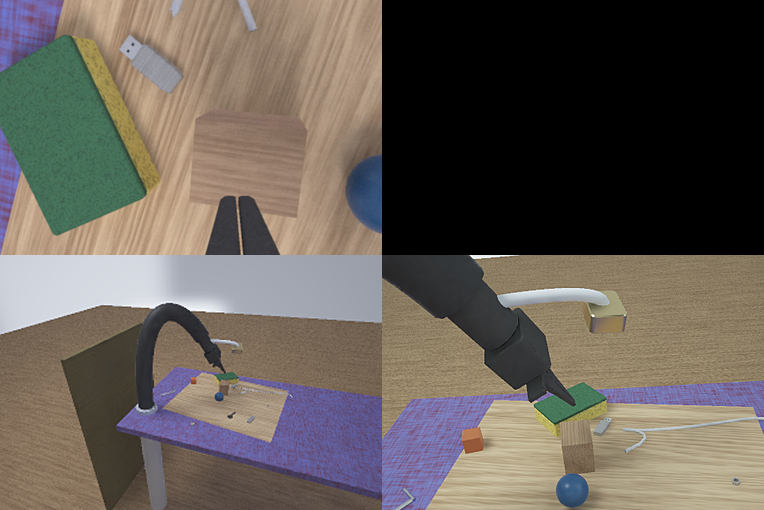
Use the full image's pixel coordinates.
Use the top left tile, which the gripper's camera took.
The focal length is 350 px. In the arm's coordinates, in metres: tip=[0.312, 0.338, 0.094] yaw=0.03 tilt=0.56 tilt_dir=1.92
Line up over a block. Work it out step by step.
Block: pixel (249, 159)
Spot straight below the gripper: (248, 163)
Gap right in the image: about 0.000 m
Gap up in the image: about 0.002 m
Image right, in the arm's axes = (cos(yaw), sin(yaw)) = (cos(0.03), sin(0.03)) = (1.000, 0.030)
Image up, in the arm's axes = (-sin(yaw), cos(yaw)) = (-0.030, 1.000)
Move = gap right * image right + gap up * image up = 0.000 * (1.000, 0.030) + 0.002 * (-0.030, 1.000) = (0.000, 0.002) m
New position = tip + move = (0.312, 0.338) + (0.000, 0.002) = (0.312, 0.340) m
Length of the move = sqrt(0.000^2 + 0.002^2) = 0.002 m
Lined up already (within 0.02 m)? 0.002 < 0.02, so yes
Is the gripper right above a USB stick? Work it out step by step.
USB stick: pixel (152, 65)
Spot straight below the gripper: (248, 163)
Gap right in the image: about -0.065 m
Gap up in the image: about 0.050 m
Image right, in the arm's axes = (cos(yaw), sin(yaw)) = (cos(0.03), sin(0.03)) = (1.000, 0.030)
Image up, in the arm's axes = (-sin(yaw), cos(yaw)) = (-0.030, 1.000)
Move = gap right * image right + gap up * image up = -0.065 * (1.000, 0.030) + 0.050 * (-0.030, 1.000) = (-0.067, 0.048) m
New position = tip + move = (0.312, 0.338) + (-0.067, 0.048) = (0.245, 0.386) m
Length of the move = sqrt((-0.067)^2 + 0.048^2) = 0.082 m
Lined up (within 0.02 m)? 0.082 >= 0.02, so no
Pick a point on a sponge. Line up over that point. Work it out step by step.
Sponge: pixel (71, 133)
Spot straight below the gripper: (248, 163)
Gap right in the image: about -0.108 m
Gap up in the image: about 0.008 m
Image right, in the arm's axes = (cos(yaw), sin(yaw)) = (cos(0.03), sin(0.03)) = (1.000, 0.030)
Image up, in the arm's axes = (-sin(yaw), cos(yaw)) = (-0.030, 1.000)
Move = gap right * image right + gap up * image up = -0.108 * (1.000, 0.030) + 0.008 * (-0.030, 1.000) = (-0.108, 0.005) m
New position = tip + move = (0.312, 0.338) + (-0.108, 0.005) = (0.204, 0.343) m
Length of the move = sqrt((-0.108)^2 + 0.005^2) = 0.108 m
Lined up already (within 0.02 m)? 0.108 >= 0.02, so no
